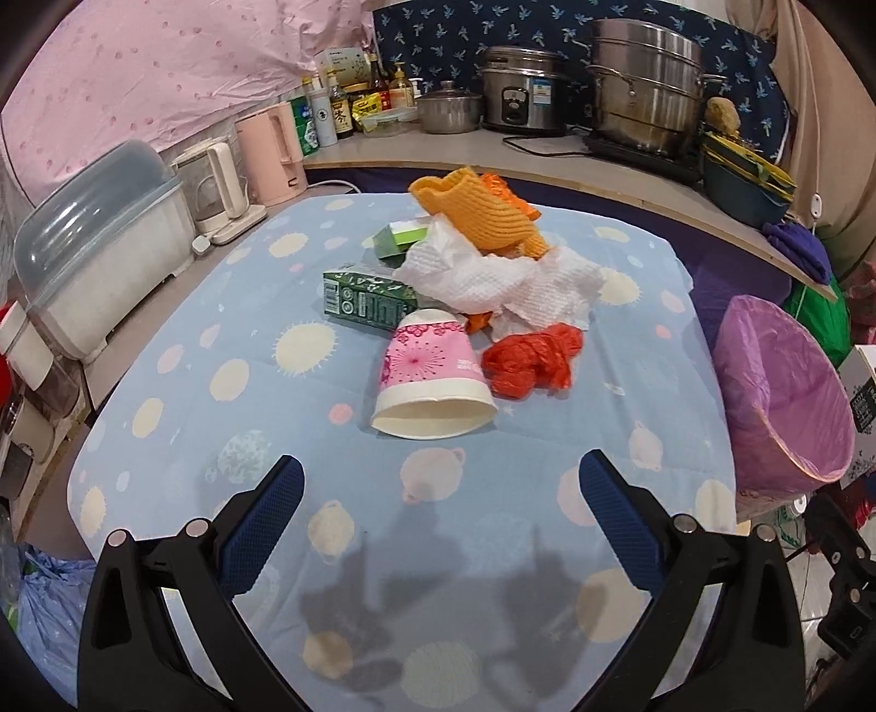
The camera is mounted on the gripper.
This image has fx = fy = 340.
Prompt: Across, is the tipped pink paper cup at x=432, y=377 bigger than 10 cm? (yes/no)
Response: no

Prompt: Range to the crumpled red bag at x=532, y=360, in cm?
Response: roughly 24.0 cm

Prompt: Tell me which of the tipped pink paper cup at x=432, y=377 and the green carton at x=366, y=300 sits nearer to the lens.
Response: the tipped pink paper cup

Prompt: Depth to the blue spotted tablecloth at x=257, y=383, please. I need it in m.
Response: roughly 0.279 m

